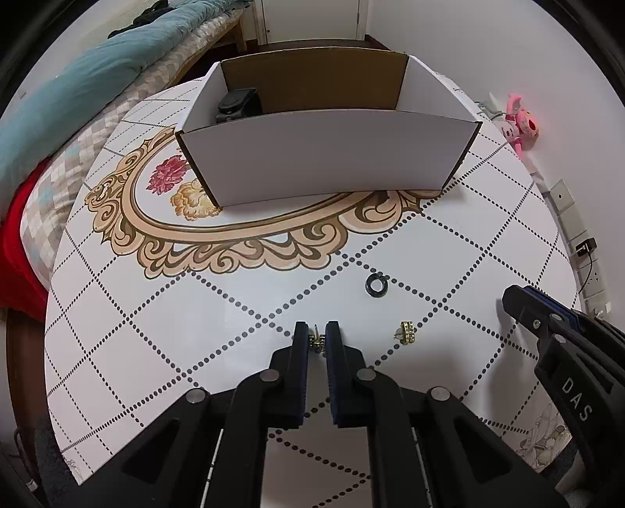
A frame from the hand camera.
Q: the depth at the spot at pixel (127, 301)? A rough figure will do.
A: In this image, the depth of the spot at pixel (127, 301) is roughly 13 cm.
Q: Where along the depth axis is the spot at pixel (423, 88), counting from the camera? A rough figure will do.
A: The estimated depth of the spot at pixel (423, 88) from the camera is 14 cm.
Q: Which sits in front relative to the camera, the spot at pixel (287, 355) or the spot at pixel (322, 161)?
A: Of the two, the spot at pixel (287, 355) and the spot at pixel (322, 161), the one nearest the camera is the spot at pixel (287, 355).
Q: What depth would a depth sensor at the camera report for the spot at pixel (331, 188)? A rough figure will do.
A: The range from the camera to the spot at pixel (331, 188) is 15 cm.
